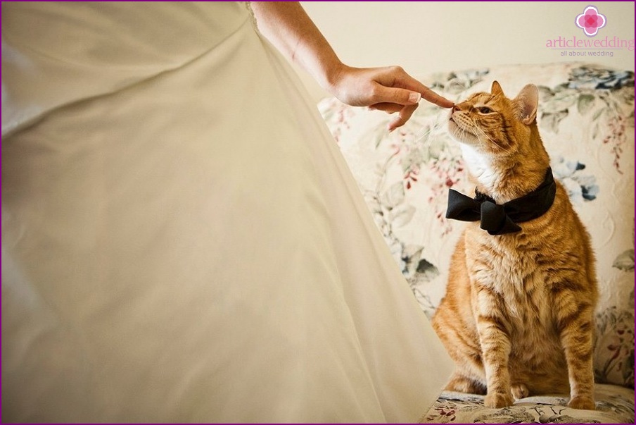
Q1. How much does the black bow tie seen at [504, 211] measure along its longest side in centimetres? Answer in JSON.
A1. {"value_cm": 13.8}

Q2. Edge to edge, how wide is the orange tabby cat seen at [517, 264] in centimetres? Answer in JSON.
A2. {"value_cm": 18.7}

